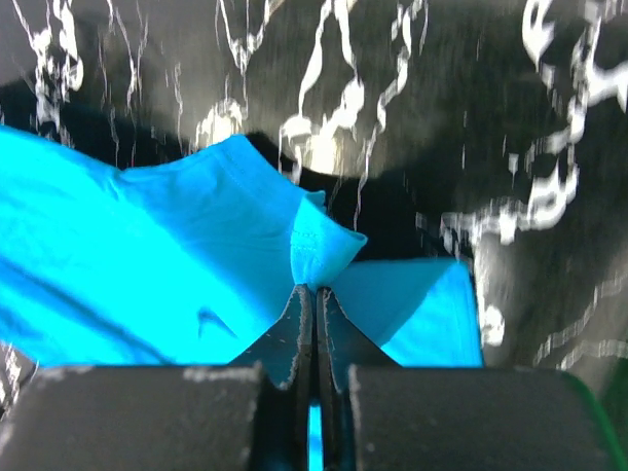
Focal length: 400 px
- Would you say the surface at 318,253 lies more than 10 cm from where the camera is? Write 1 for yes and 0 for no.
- 1
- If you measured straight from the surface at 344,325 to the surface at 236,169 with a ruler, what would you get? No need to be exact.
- 17 cm
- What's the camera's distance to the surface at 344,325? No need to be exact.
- 10 cm
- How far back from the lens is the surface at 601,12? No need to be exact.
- 16 cm
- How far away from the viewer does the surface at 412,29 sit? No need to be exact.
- 19 cm
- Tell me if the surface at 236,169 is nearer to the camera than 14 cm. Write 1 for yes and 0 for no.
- 0
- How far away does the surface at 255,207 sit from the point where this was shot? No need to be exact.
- 25 cm
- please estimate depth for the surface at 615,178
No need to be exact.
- 17 cm
